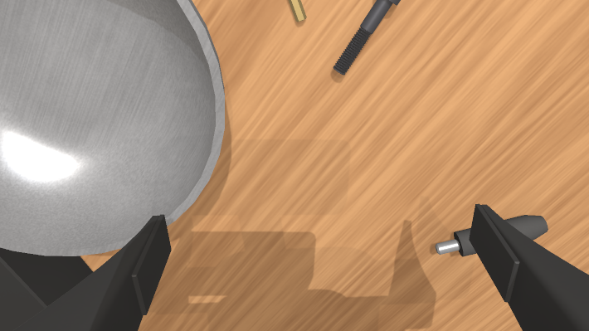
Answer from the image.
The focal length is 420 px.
> I need to line up with the bowl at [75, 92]. How far sideways?
A: left: 9.5 cm
B: right: 9.5 cm
A: left: 9.5 cm
> How much lateral travel brings the tool tip in line with the bolt?
A: left: 2.0 cm
B: right: 2.0 cm
B: right: 2.0 cm
> Check whether the end effector's approach axis comes within 3.1 cm of the surface at [231, 244].
A: Yes
B: No
B: No
> How much further along its pointing direction must the tool tip go to reach the level of the surface at [231, 244]?
A: 21.4 cm
B: 10.6 cm
C: 43.1 cm
D: 5.3 cm
D: 5.3 cm
> Please find the distance between the plug and the gripper's fingertips.
A: 25.3 cm
B: 11.7 cm
B: 11.7 cm
> Based on this wrist cam shot, is the box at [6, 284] left of where the TCP is now?
A: No
B: Yes
B: Yes
